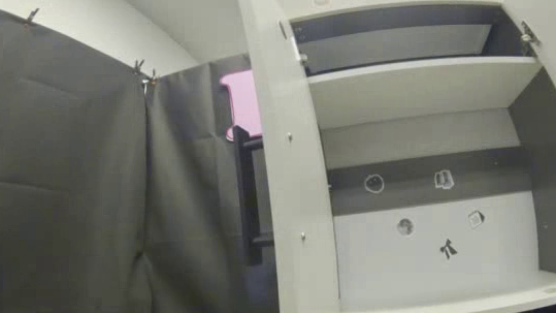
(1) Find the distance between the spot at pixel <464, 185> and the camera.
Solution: The range from the camera to the spot at pixel <464, 185> is 69.3 cm.
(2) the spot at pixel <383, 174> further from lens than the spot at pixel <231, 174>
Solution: no
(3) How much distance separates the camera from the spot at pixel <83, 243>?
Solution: The distance between the camera and the spot at pixel <83, 243> comes out to 89.5 cm.
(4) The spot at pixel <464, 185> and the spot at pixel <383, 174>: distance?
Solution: The spot at pixel <464, 185> and the spot at pixel <383, 174> are 20.6 cm apart.
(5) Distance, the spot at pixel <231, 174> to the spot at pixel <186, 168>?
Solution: The spot at pixel <231, 174> and the spot at pixel <186, 168> sit about 18.1 cm from each other.
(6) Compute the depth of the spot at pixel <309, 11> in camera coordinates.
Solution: The estimated depth of the spot at pixel <309, 11> from the camera is 62.9 cm.
